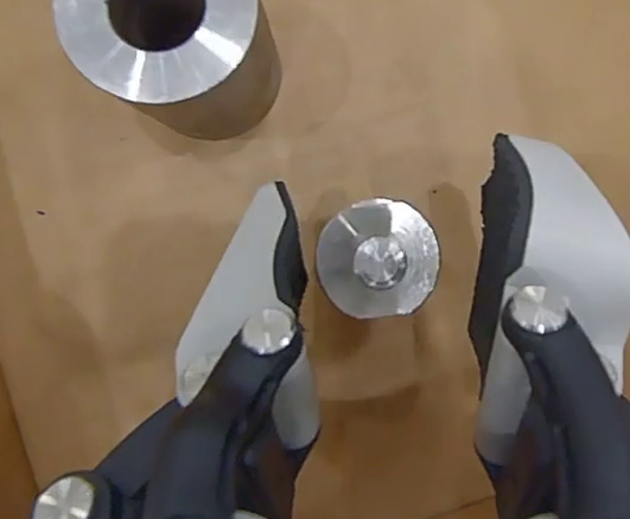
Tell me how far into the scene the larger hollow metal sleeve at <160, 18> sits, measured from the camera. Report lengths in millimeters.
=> Around 123 mm.
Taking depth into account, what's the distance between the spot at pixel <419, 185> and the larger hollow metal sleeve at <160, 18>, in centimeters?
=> About 7.5 cm, straight-line.
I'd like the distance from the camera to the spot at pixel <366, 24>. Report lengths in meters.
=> It's roughly 0.153 m from the lens.
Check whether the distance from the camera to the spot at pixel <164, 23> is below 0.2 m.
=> Yes.
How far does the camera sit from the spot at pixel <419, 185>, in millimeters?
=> About 155 mm.
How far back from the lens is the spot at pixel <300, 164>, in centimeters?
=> Depth: 15.7 cm.
